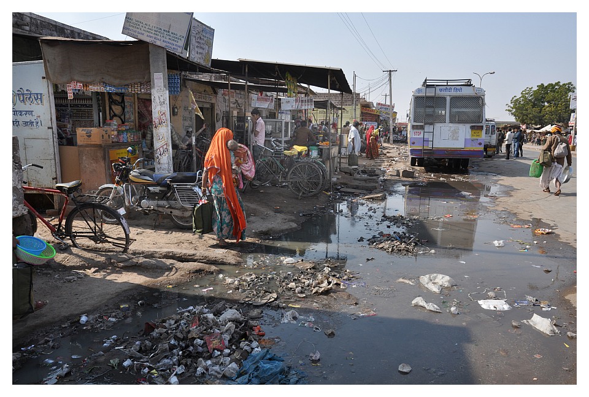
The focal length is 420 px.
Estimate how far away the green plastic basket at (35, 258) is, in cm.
373.0
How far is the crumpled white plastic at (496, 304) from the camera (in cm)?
432.4
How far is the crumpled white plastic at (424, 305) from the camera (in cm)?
425.8
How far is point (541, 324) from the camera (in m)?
3.83
